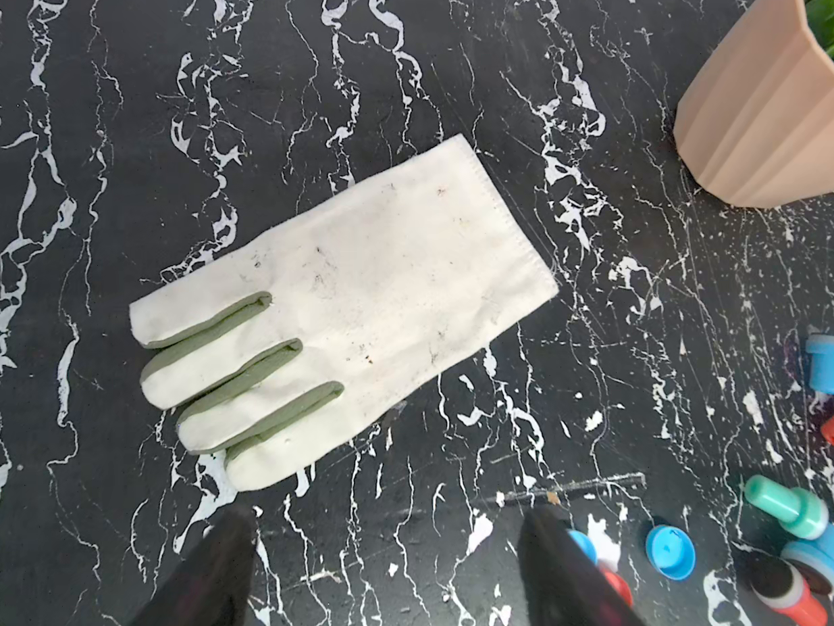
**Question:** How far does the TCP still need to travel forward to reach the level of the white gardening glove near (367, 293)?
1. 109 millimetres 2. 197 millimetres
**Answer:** 2

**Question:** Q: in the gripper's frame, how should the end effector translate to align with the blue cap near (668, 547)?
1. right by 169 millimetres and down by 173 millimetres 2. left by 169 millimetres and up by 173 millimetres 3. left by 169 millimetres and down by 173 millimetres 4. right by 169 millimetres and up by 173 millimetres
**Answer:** 1

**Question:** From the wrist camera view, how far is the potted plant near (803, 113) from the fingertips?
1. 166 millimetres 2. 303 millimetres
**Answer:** 2

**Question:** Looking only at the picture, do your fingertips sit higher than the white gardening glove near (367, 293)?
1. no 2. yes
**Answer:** 1

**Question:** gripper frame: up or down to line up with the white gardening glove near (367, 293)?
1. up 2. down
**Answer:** 2

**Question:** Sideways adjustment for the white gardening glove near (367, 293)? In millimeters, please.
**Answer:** Left by 16 millimetres

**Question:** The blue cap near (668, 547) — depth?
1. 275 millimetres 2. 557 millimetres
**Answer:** 1

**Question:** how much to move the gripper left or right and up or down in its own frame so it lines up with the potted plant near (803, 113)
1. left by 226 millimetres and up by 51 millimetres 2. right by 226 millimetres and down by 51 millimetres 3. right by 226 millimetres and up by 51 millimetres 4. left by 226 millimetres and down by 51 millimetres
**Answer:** 3

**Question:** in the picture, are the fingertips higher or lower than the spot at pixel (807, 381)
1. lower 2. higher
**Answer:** 1

